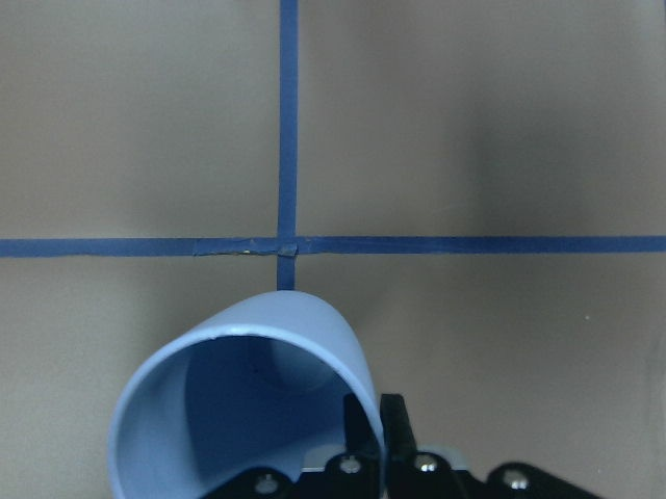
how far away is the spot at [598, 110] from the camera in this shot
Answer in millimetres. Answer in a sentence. The depth of the spot at [598, 110] is 285 mm.
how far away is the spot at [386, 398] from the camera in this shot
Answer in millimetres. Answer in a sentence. The depth of the spot at [386, 398] is 154 mm.
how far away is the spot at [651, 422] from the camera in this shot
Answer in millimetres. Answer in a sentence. The depth of the spot at [651, 422] is 281 mm.
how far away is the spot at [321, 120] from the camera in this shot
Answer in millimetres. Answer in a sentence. The depth of the spot at [321, 120] is 269 mm.
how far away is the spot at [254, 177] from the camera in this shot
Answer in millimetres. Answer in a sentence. The depth of the spot at [254, 177] is 265 mm.
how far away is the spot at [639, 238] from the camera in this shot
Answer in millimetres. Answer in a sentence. The depth of the spot at [639, 238] is 285 mm.
